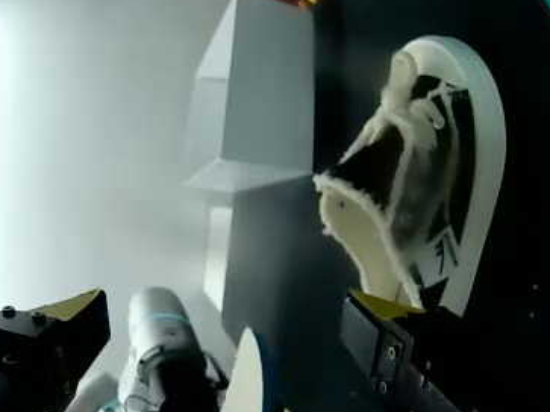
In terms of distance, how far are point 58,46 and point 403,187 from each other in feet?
6.286

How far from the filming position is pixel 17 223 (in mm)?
1251

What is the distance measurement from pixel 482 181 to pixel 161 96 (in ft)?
5.438

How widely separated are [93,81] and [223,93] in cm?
110.5

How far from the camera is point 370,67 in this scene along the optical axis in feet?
1.164

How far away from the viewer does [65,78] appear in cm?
134.7

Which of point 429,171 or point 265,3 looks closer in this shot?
point 429,171

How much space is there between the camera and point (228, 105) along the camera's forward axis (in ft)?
1.380

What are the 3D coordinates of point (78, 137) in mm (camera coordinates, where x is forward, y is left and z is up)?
(1384, 997, 346)

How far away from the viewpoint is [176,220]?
158.5cm

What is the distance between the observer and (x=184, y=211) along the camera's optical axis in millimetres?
1599

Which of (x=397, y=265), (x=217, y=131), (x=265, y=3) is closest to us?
(x=397, y=265)

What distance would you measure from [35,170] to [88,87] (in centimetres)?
53.0

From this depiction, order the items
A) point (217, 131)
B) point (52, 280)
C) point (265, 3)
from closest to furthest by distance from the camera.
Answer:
point (265, 3) → point (217, 131) → point (52, 280)

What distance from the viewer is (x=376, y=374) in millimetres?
86

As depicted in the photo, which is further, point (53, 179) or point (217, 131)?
point (53, 179)

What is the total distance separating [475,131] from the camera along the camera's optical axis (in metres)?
0.189

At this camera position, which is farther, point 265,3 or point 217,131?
point 217,131

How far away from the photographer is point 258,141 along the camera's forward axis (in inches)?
17.28

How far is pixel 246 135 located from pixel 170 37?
1.536 m

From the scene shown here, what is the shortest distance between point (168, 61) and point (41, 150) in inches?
33.63

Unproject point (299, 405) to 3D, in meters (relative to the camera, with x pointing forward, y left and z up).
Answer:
(0.417, -0.047, -0.300)

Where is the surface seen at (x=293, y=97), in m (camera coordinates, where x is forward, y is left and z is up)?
(0.465, -0.030, 0.162)
